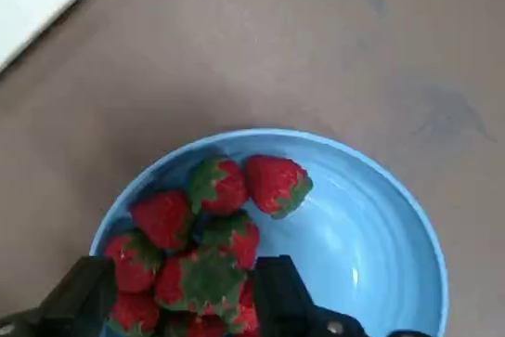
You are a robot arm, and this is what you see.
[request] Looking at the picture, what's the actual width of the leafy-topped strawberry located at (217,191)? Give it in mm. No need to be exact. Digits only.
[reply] 29
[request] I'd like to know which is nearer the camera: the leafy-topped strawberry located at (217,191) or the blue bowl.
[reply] leafy-topped strawberry
